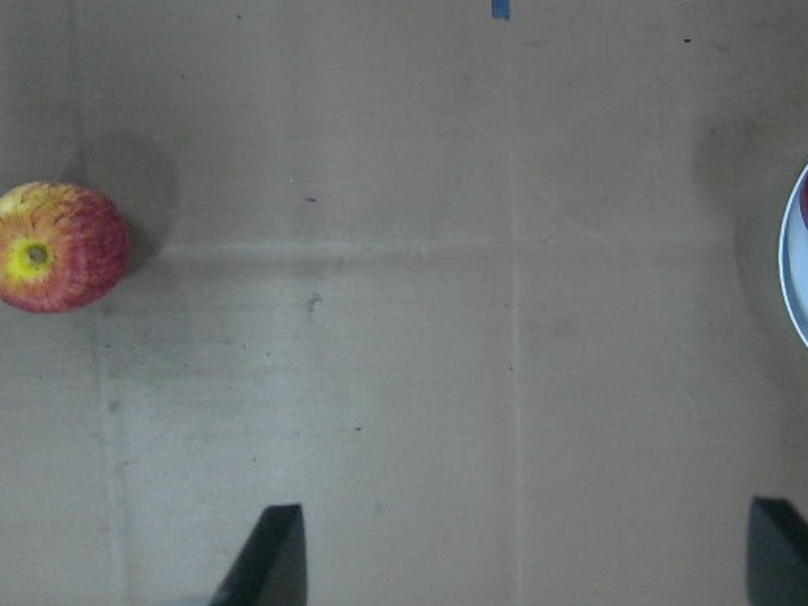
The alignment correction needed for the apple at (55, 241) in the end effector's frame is 0.226 m to the left and 0.044 m up.
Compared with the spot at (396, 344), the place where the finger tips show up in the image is lower.
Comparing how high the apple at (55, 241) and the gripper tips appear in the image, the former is higher.
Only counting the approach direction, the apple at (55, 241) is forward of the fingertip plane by 0.217 m.
